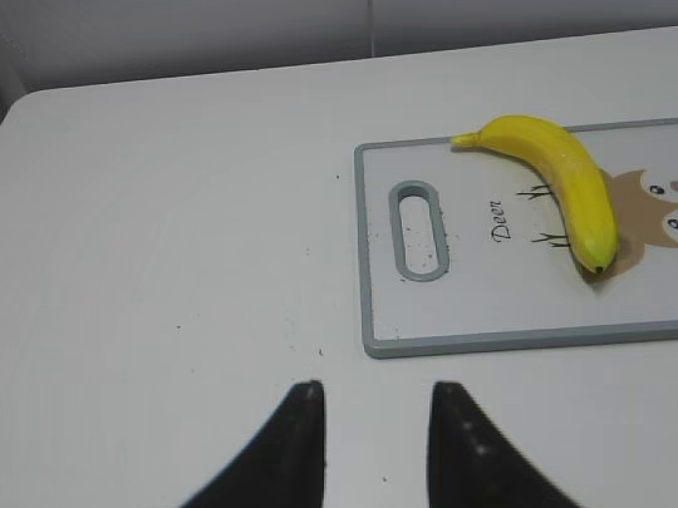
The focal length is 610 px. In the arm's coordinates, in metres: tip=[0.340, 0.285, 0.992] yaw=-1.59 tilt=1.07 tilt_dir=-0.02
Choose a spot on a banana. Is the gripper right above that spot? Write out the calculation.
Banana: at (539, 142)
Spot straight below the gripper: below the image
Offset right in the image ~ 0.133 m
Offset up in the image ~ 0.345 m
Image right, in the arm's axes = (cos(yaw), sin(yaw)) = (cos(-1.59), sin(-1.59)) = (-0.019, -1.000)
Image up, in the arm's axes = (-sin(yaw), cos(yaw)) = (1.000, -0.019)
Move = offset right * image right + offset up * image up = 0.133 * (-0.019, -1.000) + 0.345 * (1.000, -0.019) = (0.342, -0.140) m
Target = tip + move = (0.340, 0.285) + (0.342, -0.140) = (0.682, 0.145) m
Distance to move = sqrt(0.342**2 + (-0.140)**2) = 0.370 m
Lined up (within 0.02 m)? 0.370 >= 0.02, so no
